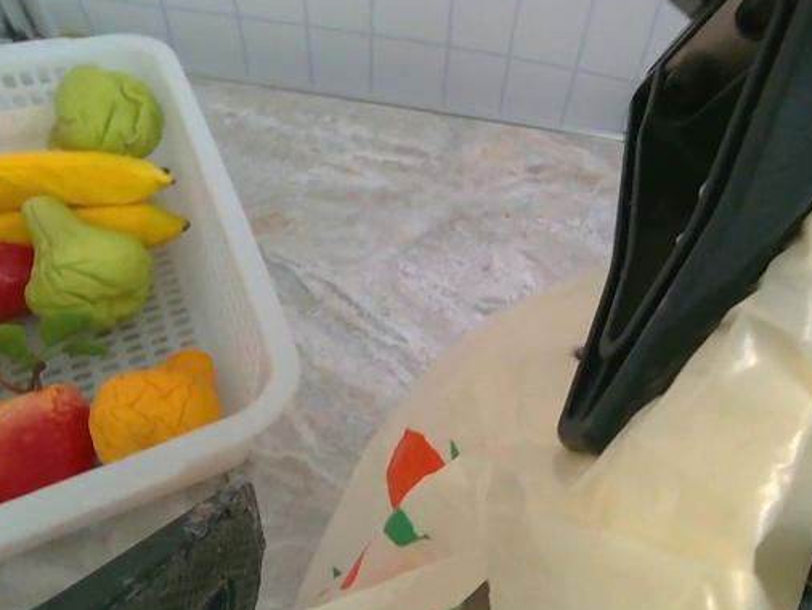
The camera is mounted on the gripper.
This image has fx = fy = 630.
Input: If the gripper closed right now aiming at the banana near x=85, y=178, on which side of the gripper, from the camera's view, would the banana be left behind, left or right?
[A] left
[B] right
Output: A
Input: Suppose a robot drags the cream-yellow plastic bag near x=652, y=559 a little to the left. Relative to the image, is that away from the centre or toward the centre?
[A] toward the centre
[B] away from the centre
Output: A
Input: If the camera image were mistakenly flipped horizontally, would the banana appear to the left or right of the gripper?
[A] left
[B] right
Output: B
